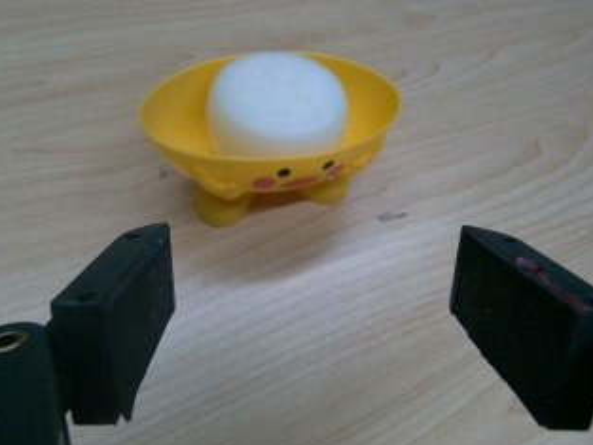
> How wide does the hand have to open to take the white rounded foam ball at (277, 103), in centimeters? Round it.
6
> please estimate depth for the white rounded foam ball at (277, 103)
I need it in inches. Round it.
7
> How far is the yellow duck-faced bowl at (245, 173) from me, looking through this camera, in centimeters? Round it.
17
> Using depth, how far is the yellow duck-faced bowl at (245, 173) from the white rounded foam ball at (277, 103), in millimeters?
35
